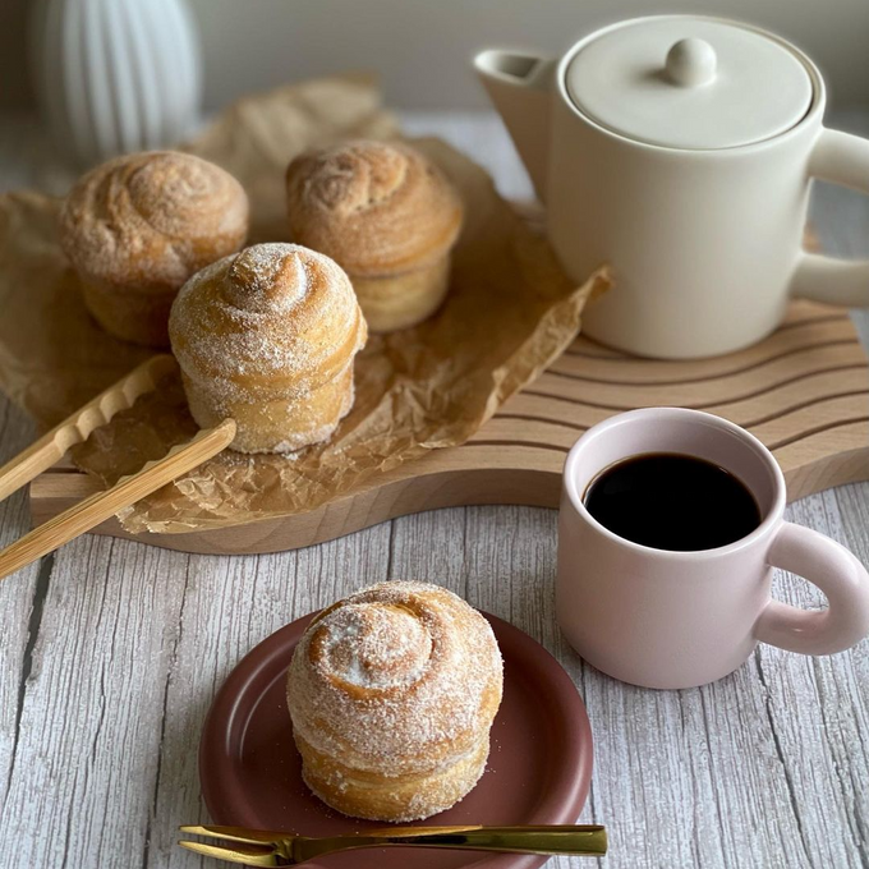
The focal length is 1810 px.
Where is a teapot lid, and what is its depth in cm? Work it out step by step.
Location: (690, 82)
Edges: (565, 74), (813, 90)
Span in pixels = sqrt((813 - 565)^2 + (90 - 74)^2) = 249 px
Real span ≈ 10.3 cm
Distance = focal length * real span / span in pixels = 1810 * 10.3 / 249 = 74.9 cm
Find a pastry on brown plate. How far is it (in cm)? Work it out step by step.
Location: (395, 700)
Edges: (369, 818), (421, 583)
Span in pixels = sqrt((421 - 369)^2 + (818 - 583)^2) = 241 px
Real span ≈ 8.1 cm
Distance = focal length * real span / span in pixels = 1810 * 8.1 / 241 = 60.8 cm
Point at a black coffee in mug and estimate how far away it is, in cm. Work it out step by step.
Location: (672, 502)
Edges: (585, 491), (759, 513)
Span in pixels = sqrt((759 - 585)^2 + (513 - 491)^2) = 175 px
Real span ≈ 6.4 cm
Distance = focal length * real span / span in pixels = 1810 * 6.4 / 175 = 66.2 cm
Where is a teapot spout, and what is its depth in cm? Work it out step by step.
Location: (522, 104)
Edges: (506, 51), (545, 201)
Span in pixels = sqrt((545 - 506)^2 + (201 - 51)^2) = 155 px
Real span ≈ 7.0 cm
Distance = focal length * real span / span in pixels = 1810 * 7.0 / 155 = 81.7 cm
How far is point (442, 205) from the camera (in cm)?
81.2
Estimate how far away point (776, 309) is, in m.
0.802
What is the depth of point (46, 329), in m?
0.830
